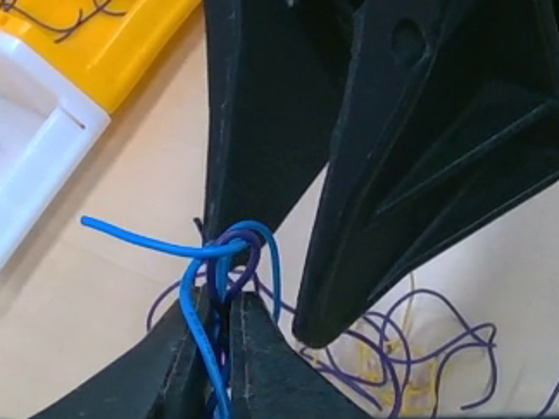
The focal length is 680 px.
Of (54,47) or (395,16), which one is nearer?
(395,16)

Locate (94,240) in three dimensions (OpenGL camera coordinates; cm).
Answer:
(-10.8, -1.8, -38.8)

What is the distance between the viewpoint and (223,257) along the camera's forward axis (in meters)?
0.135

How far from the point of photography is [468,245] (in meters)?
0.352

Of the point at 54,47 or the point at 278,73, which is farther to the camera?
the point at 54,47

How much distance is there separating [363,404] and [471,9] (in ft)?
0.278

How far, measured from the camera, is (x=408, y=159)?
0.146 m

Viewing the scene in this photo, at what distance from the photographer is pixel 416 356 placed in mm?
331

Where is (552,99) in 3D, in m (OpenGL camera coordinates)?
(0.058, 0.023, -0.146)

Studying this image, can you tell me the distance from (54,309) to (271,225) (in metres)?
0.229

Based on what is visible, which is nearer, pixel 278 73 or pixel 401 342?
pixel 278 73

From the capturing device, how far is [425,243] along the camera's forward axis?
16.4 cm

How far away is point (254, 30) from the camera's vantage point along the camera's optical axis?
0.519ft

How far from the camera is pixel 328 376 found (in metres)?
0.093

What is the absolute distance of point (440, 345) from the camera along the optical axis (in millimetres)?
332

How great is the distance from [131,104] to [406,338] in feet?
0.729

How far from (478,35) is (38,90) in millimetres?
299
